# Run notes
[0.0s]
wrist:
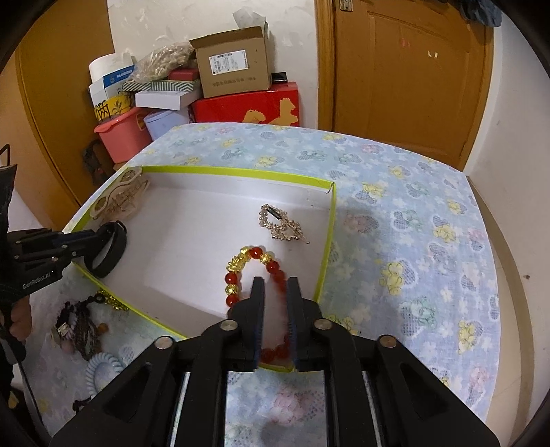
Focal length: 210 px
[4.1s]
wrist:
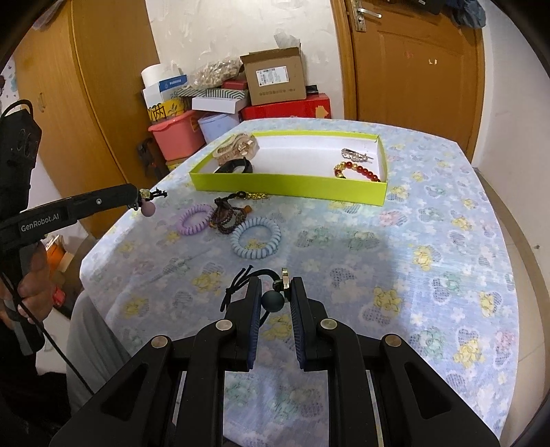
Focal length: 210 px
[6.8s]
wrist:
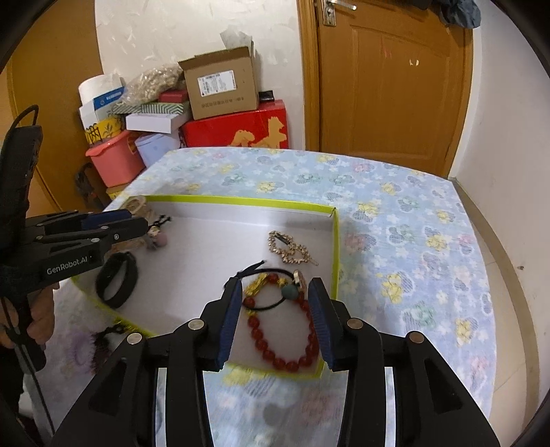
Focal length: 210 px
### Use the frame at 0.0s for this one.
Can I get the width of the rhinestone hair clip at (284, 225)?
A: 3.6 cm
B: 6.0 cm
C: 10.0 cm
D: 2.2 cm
D

